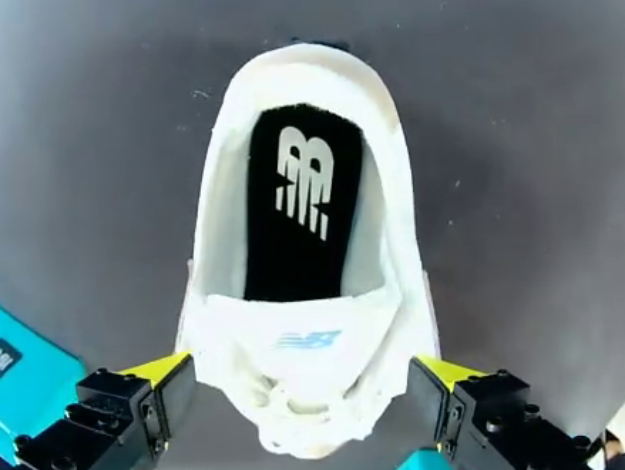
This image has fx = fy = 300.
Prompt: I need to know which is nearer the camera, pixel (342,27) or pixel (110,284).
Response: pixel (342,27)

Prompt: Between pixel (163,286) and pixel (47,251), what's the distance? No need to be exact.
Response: 0.15 m

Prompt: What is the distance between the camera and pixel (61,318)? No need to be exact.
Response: 0.24 m

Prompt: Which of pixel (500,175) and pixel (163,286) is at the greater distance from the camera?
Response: pixel (163,286)

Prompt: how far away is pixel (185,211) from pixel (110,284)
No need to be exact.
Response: 0.11 m

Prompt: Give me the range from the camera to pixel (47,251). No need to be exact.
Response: 0.22 m

